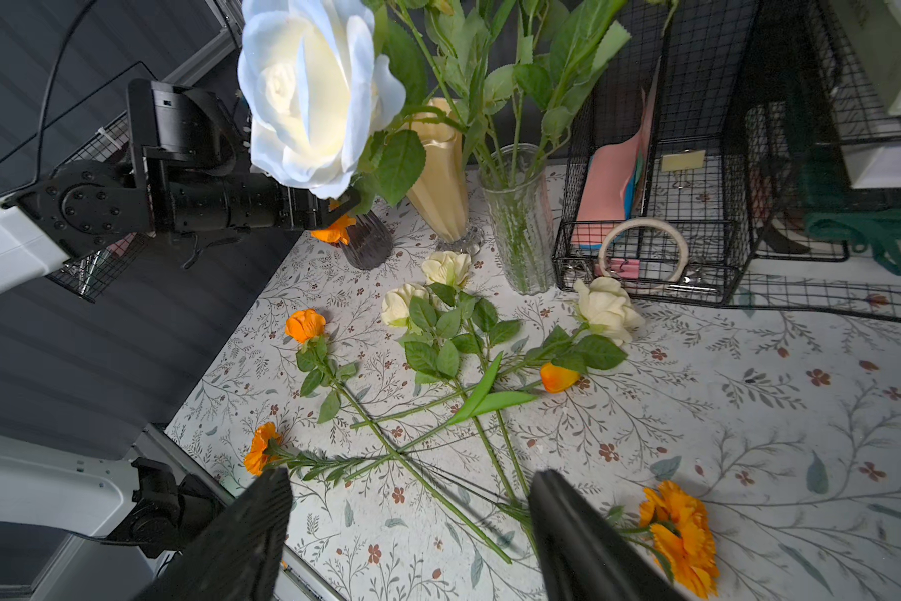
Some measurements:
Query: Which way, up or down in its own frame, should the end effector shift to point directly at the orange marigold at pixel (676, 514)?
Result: Down.
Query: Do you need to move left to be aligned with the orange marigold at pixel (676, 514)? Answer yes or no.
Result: No.
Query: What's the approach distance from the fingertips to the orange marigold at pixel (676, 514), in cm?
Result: 12.4 cm.
